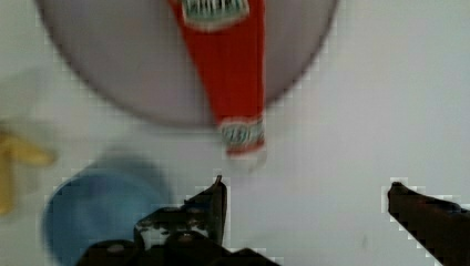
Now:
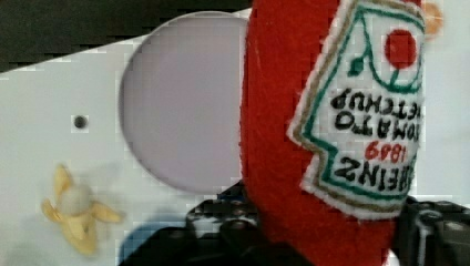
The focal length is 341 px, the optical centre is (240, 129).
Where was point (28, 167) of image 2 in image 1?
out of view
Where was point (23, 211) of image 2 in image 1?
out of view
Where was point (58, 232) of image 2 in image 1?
out of view
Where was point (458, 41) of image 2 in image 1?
out of view
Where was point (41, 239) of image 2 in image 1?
out of view
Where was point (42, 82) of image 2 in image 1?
out of view
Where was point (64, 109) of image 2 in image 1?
out of view
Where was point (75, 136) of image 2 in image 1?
out of view
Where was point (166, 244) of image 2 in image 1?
on the gripper
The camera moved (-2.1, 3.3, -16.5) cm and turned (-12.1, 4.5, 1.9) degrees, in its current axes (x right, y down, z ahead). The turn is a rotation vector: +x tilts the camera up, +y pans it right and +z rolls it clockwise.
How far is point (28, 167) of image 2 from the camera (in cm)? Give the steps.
Same point in image 1: out of view, so can't triangulate
Estimated depth ≈ 46.7 cm
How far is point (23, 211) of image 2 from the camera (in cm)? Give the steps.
Same point in image 1: out of view, so can't triangulate
Estimated depth ≈ 46.6 cm
